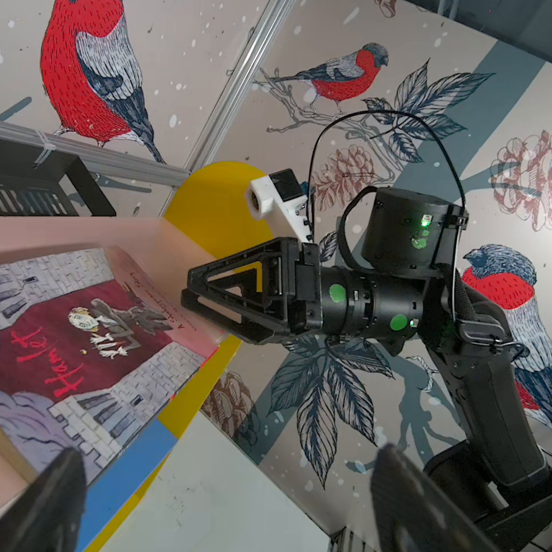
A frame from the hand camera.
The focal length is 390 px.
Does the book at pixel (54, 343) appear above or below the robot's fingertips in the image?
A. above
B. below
A.

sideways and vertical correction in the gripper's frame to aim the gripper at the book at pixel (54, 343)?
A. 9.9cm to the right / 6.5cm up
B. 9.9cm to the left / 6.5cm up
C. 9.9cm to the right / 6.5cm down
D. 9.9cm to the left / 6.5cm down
D.

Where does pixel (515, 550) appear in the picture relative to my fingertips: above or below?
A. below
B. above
A.

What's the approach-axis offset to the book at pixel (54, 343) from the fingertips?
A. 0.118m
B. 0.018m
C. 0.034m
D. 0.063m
A.

